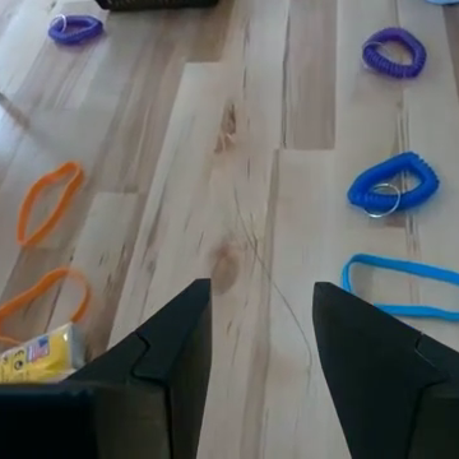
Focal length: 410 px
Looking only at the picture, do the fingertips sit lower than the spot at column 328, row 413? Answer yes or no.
no
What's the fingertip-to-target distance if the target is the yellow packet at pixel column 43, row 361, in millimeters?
about 173 millimeters
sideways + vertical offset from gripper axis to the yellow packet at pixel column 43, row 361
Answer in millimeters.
111 millimeters to the left, 91 millimeters down
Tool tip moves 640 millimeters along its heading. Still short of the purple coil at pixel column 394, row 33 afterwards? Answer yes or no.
no
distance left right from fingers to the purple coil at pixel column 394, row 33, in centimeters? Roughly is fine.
13 centimeters to the right
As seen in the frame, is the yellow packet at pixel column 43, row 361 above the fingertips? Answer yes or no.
no
